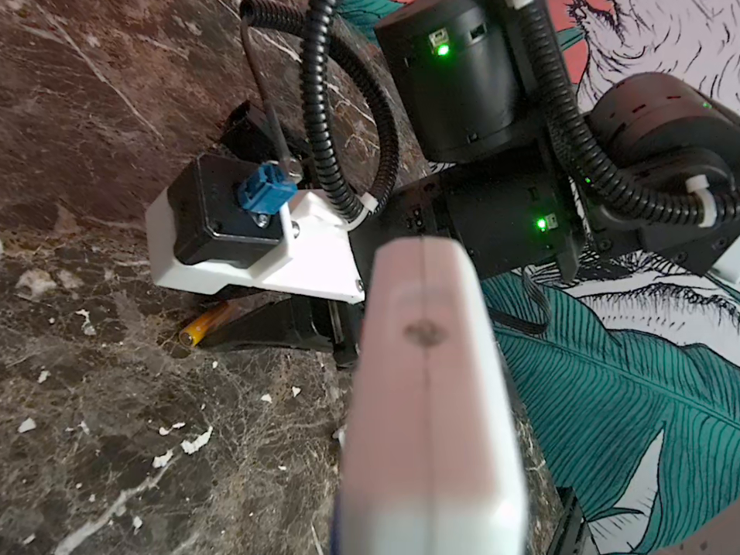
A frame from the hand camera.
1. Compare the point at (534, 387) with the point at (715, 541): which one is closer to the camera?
The point at (715, 541) is nearer.
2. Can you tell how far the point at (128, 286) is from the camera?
The camera is 28.7 cm from the point at (128, 286).
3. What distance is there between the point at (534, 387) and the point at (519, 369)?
The distance is about 3.4 cm.
